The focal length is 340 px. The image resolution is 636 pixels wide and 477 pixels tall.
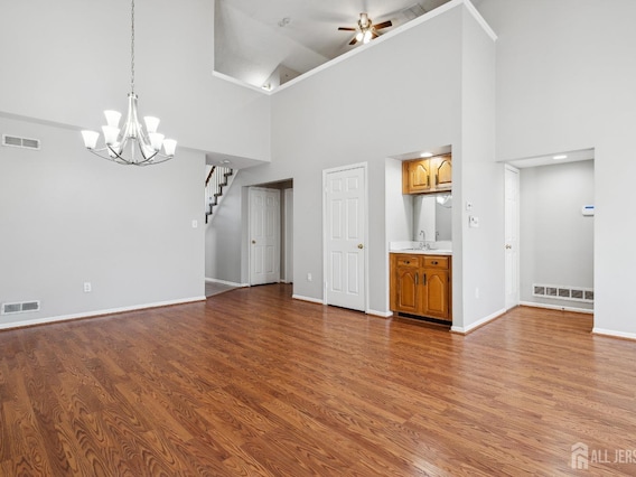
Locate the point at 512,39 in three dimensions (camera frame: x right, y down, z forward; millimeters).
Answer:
(2676, -2735, 4635)

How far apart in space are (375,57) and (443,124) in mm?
1565

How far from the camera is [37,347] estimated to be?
12.2 feet

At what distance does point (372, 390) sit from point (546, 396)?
4.12 ft

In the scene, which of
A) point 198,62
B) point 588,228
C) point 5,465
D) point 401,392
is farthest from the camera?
point 198,62

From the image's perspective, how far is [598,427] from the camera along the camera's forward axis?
6.67ft

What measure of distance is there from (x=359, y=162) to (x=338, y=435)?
12.8 ft

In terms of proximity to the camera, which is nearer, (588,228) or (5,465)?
(5,465)

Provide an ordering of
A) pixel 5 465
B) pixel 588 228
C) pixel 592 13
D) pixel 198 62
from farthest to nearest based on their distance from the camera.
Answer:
1. pixel 198 62
2. pixel 588 228
3. pixel 592 13
4. pixel 5 465

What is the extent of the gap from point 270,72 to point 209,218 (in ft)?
12.7

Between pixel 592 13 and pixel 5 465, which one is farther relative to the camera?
pixel 592 13

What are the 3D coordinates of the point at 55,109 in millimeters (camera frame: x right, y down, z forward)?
(-3335, -1646, 4520)

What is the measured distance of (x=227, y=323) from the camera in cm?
465

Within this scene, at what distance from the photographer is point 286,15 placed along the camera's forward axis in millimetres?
6446

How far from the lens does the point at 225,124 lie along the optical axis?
606 cm

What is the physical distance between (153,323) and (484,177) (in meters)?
4.80

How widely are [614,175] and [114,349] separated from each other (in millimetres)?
5775

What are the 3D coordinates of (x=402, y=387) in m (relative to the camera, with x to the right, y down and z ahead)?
(0.65, 1.15, 2.62)

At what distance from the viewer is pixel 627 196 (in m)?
3.71

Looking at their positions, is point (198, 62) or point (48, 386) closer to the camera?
point (48, 386)

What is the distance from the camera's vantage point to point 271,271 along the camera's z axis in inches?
326

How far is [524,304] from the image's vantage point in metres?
5.49

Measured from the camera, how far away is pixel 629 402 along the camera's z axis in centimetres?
232
